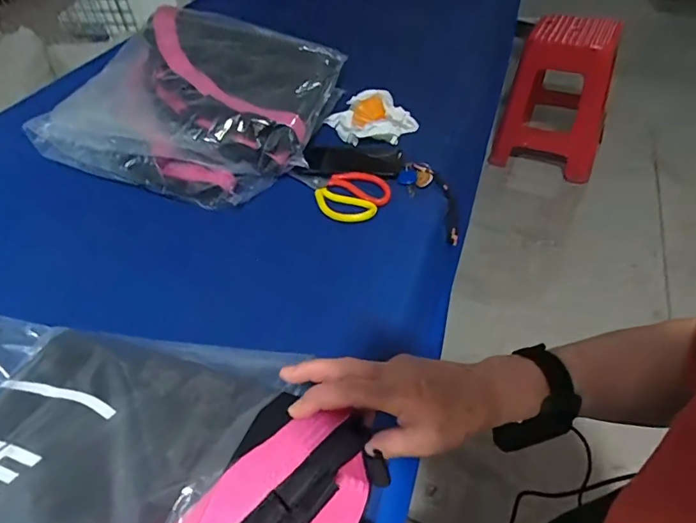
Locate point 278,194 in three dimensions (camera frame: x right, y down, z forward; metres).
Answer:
(-0.121, -0.115, 0.810)

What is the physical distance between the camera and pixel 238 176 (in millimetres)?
765

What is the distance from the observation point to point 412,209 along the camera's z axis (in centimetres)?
75.0

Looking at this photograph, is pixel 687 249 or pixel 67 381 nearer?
pixel 67 381

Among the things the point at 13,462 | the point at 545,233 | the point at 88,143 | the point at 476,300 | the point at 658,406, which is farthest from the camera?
the point at 545,233

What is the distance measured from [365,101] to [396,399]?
60.5 cm

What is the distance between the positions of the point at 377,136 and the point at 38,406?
24.39 inches

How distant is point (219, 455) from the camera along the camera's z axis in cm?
34.3

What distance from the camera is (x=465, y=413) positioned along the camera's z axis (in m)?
0.373

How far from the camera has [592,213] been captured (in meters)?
1.701

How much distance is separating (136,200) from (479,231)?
1.235 metres

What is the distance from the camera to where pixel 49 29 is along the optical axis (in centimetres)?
200.7

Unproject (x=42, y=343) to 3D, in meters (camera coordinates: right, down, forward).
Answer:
(-0.341, 0.091, 0.524)

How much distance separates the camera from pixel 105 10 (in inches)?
75.29

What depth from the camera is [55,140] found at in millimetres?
745

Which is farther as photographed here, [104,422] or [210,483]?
[104,422]

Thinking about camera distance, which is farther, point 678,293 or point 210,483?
point 678,293

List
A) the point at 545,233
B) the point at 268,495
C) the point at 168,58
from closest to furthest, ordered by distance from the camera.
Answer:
1. the point at 268,495
2. the point at 168,58
3. the point at 545,233

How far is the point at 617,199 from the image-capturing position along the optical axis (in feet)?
5.577

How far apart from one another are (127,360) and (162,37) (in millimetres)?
619

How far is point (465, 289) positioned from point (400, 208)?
2.506 ft

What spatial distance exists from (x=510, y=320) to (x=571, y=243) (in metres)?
0.476

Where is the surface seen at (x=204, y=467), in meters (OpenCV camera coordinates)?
(-0.102, 0.146, 0.332)
